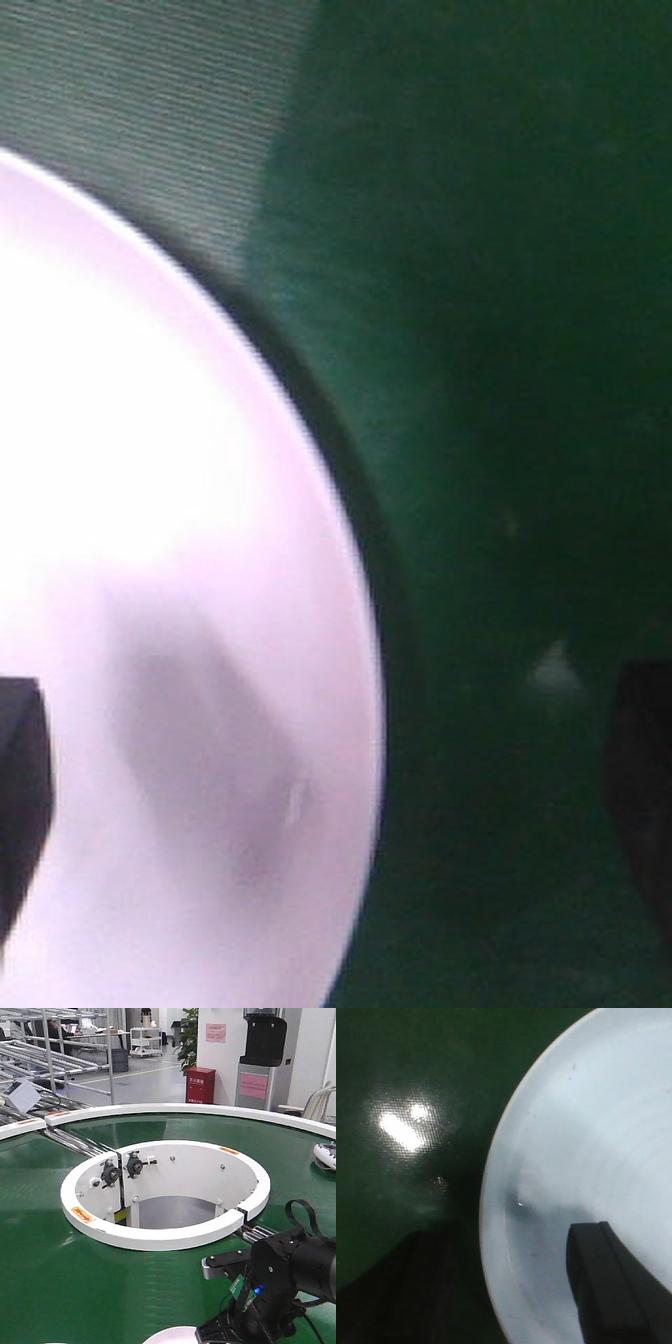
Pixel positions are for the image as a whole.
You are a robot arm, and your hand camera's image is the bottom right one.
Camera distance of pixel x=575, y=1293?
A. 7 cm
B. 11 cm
B.
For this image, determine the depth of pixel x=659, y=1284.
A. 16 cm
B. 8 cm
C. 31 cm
B.
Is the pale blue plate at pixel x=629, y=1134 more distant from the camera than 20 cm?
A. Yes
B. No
B.
